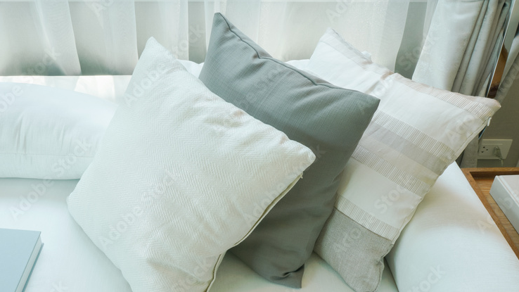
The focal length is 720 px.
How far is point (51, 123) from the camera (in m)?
1.613
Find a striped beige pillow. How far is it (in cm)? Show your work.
Pixel: (389, 158)
Opposite edges: (357, 291), (406, 78)
Size in the image = √((406 - 357)² + (291 - 78)²) = 219 px
Real size ≈ 42.1 cm
Depth = focal length · real size / size in the image = 720 · 42.1 / 219 = 138.4 cm
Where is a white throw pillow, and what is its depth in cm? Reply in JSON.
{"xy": [179, 186], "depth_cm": 132.0}
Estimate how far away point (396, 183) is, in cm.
137.5
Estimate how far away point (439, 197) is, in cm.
144.3
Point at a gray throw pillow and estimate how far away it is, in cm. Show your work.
Pixel: (303, 125)
Opposite edges: (219, 13), (299, 286)
Size in the image = √((299 - 219)² + (286 - 13)²) = 284 px
Real size ≈ 54.9 cm
Depth = focal length · real size / size in the image = 720 · 54.9 / 284 = 139.2 cm
